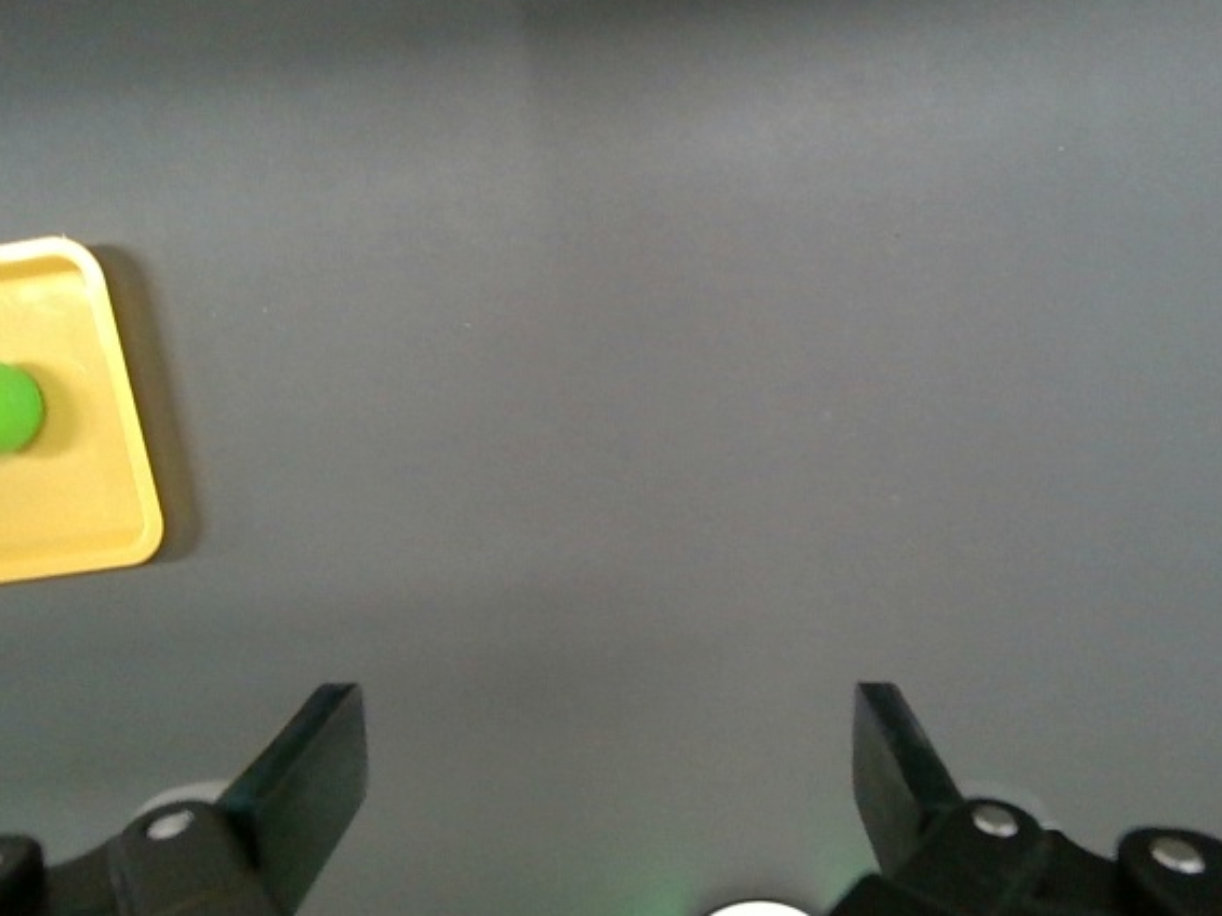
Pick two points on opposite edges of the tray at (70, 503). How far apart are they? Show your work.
True span ≈ 26.9 cm
Opposite edges: (15, 244), (60, 573)
Apparent span = √((60 − 15)² + (573 − 244)²) = 332 px
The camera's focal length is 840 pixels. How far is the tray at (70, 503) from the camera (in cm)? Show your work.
Depth = focal length × true span / apparent span = 840 × 26.9 / 332 = 68.1 cm
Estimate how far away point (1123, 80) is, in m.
0.614
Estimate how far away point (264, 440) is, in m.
0.687
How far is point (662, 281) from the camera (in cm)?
65.1
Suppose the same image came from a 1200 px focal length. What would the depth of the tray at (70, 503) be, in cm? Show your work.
Depth = focal length × true span / apparent span = 1200 × 26.9 / 332 = 97.2 cm
